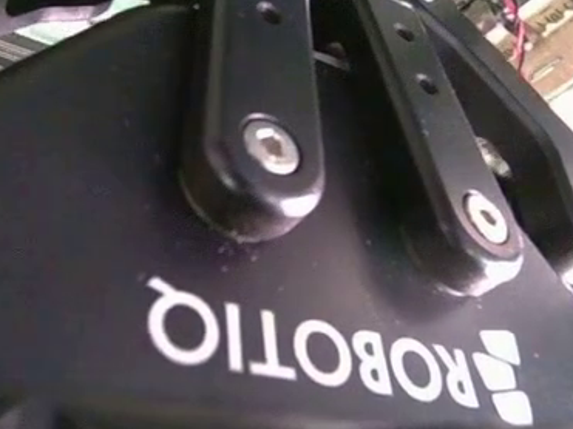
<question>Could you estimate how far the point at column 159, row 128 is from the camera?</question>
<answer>Close to 0.078 meters.</answer>
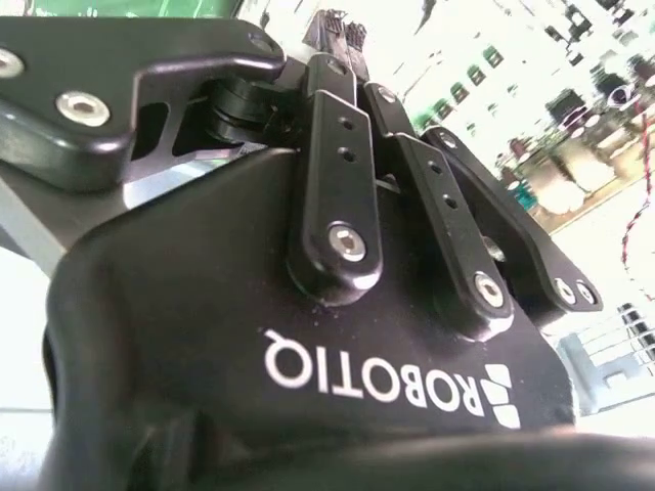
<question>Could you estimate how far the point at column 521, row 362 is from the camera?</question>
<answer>Close to 0.086 meters.</answer>
